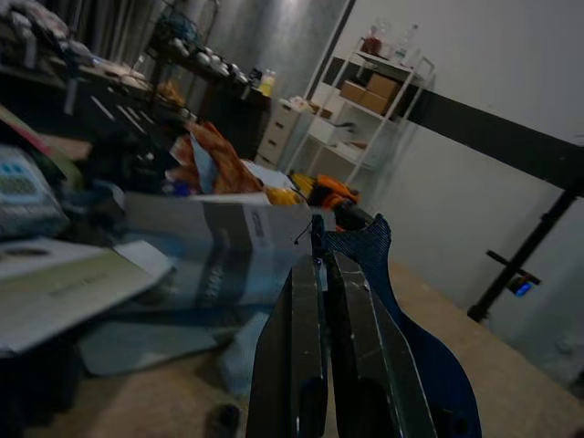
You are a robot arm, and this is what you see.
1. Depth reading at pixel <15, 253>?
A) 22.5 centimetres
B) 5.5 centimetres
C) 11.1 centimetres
A
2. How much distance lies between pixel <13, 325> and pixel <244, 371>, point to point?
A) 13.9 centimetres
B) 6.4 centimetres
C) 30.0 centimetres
A
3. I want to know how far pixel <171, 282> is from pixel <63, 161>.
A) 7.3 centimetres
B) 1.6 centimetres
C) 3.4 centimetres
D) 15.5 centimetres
D
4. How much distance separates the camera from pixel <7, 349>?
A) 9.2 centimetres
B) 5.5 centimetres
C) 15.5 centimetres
C
